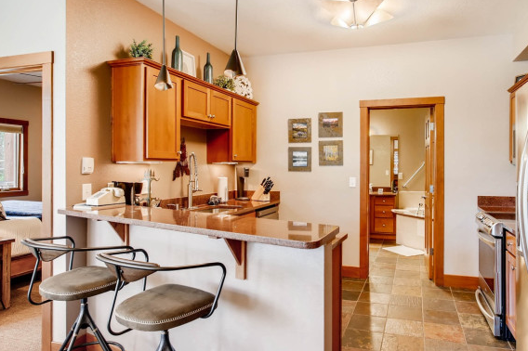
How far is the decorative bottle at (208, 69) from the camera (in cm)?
368.6
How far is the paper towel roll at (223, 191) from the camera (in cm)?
418.2
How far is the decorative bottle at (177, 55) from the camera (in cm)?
314.1
